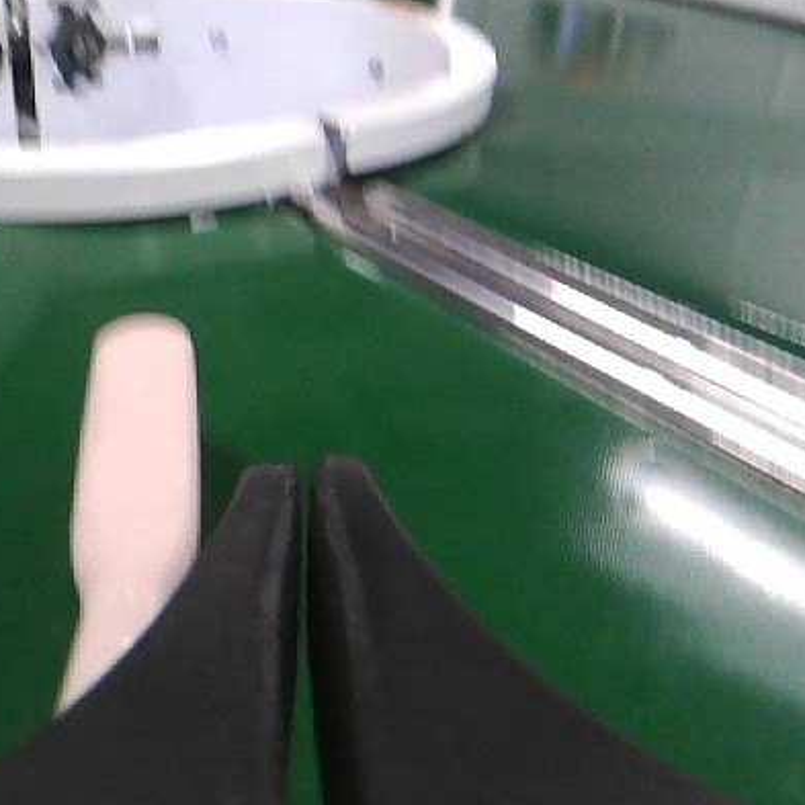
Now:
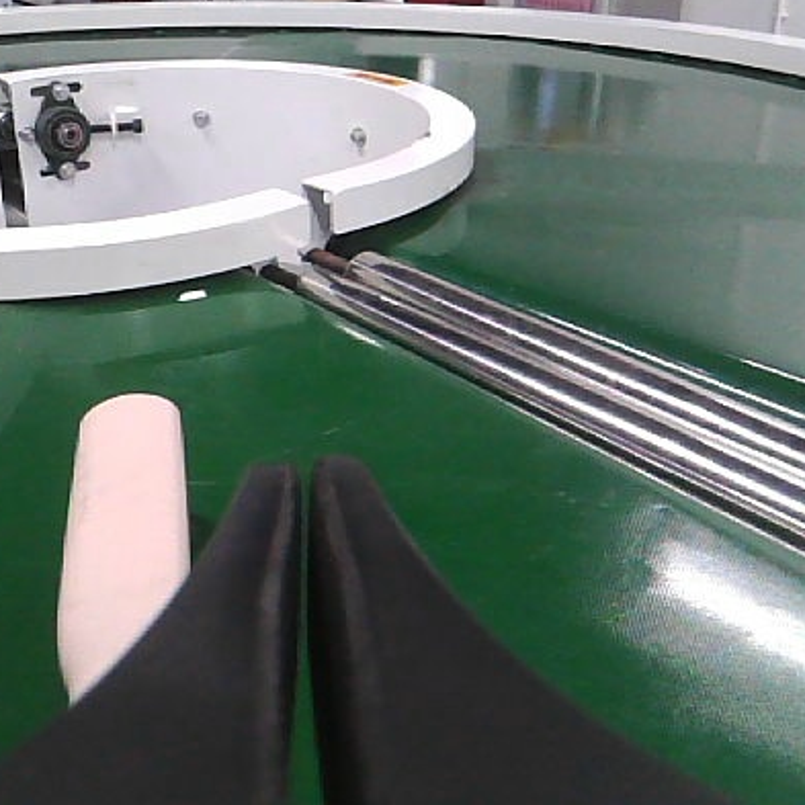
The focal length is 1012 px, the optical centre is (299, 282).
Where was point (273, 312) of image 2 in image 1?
[284, 244]
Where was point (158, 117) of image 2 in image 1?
[175, 37]
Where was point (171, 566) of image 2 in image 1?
[180, 493]
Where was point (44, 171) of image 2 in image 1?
[57, 84]
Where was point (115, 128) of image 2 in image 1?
[132, 45]
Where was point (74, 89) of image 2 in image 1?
[91, 3]
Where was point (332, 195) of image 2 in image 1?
[349, 134]
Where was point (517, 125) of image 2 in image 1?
[535, 62]
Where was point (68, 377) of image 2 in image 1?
[80, 297]
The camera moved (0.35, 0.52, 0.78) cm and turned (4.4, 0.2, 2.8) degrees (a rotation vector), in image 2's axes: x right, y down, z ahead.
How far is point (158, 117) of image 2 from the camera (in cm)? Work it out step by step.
Same point in image 1: (175, 37)
Lens distortion: small
Without the rotation = (175, 37) rotated by (-4.4, -0.2, -2.8) degrees = (164, 124)
Disparity in y = 124 - 117 = 7 px, too small to triangulate
Depth ~ 113.9 cm
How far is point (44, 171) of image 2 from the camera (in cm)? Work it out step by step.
Same point in image 1: (57, 84)
Lens distortion: small
Without the rotation = (57, 84) rotated by (-4.4, -0.2, -2.8) degrees = (49, 175)
Disparity in x = 49 - 44 = 5 px, too small to triangulate
Depth ~ 111.7 cm
